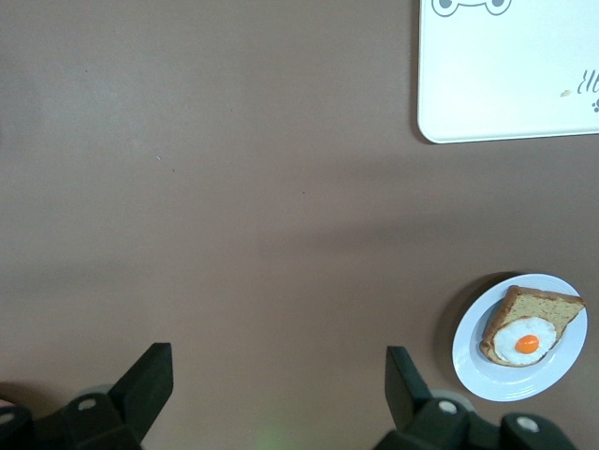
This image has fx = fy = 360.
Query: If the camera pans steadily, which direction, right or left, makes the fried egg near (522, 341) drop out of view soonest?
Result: Left
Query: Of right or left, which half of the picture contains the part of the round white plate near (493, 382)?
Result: Right
